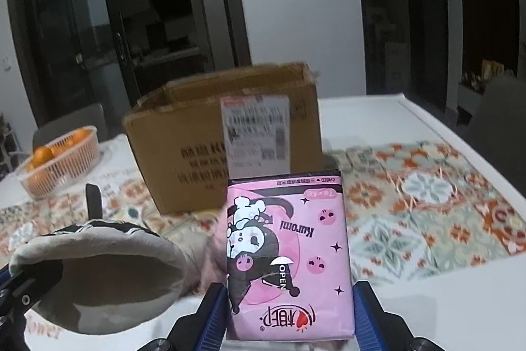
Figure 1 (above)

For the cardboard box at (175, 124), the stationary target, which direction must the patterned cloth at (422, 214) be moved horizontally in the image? Left
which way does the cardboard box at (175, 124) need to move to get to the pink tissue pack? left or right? Right
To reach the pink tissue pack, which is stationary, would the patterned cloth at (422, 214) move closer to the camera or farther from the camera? Closer
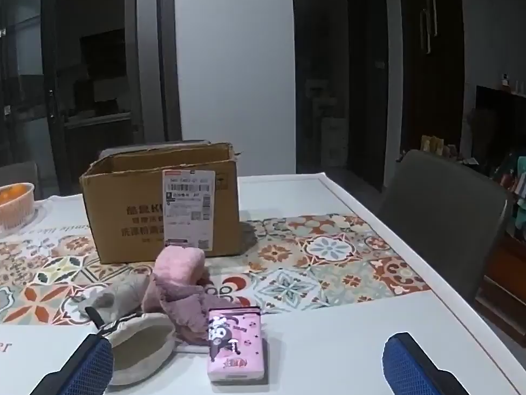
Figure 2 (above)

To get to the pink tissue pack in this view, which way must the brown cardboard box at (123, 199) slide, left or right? Right
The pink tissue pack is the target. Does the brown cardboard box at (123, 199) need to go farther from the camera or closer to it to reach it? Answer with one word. Closer
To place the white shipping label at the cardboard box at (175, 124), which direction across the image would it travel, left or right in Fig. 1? Left
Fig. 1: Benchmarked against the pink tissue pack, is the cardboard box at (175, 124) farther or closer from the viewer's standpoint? Farther
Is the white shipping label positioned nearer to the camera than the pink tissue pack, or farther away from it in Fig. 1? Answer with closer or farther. Farther
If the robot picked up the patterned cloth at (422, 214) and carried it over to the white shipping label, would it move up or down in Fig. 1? Up
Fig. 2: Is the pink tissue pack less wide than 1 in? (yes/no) No
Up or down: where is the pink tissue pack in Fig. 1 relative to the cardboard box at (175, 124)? Down
